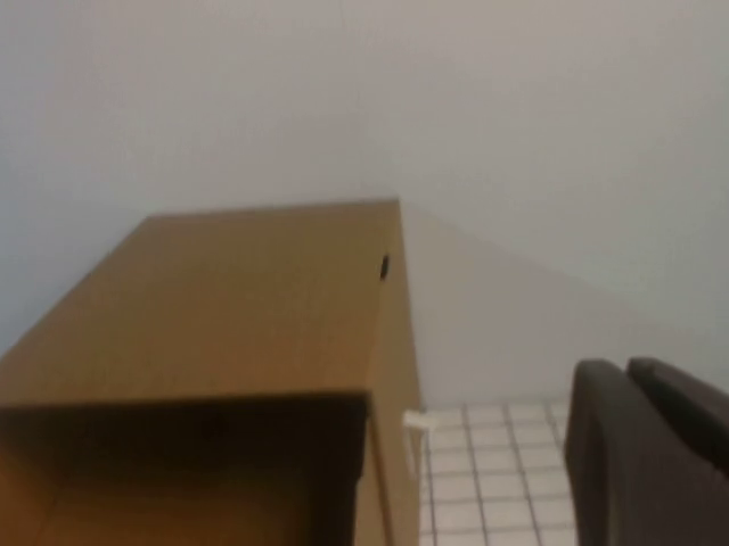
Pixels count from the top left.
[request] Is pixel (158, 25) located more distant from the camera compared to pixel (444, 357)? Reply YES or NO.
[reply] NO
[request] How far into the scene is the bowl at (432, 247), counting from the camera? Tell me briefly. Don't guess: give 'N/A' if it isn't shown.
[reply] N/A
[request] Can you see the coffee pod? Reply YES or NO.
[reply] NO
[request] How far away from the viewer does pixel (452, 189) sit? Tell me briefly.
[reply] From where the picture was taken, pixel (452, 189) is about 67.0 cm away.
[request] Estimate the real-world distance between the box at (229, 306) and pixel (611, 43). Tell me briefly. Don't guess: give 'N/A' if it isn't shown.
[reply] The direct distance between the box at (229, 306) and pixel (611, 43) works out to 39.7 cm.
